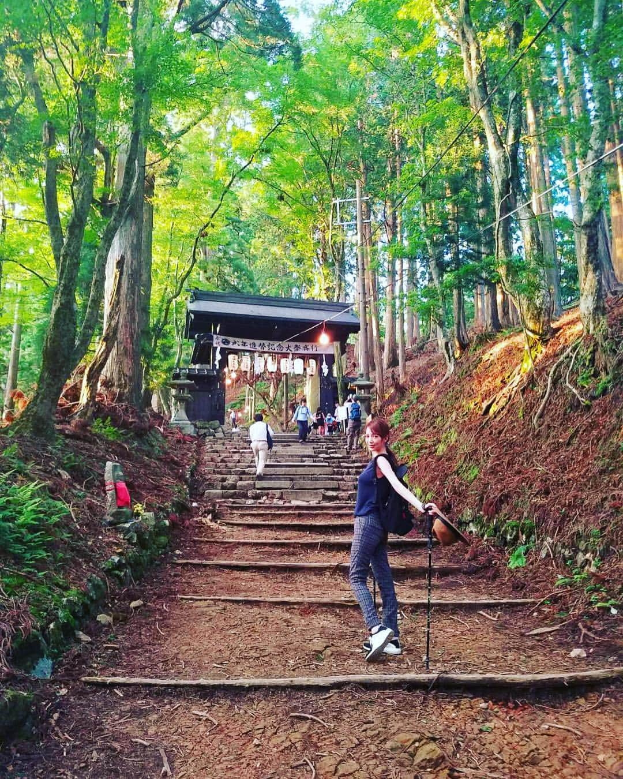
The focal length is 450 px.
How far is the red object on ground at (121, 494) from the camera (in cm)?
532.4
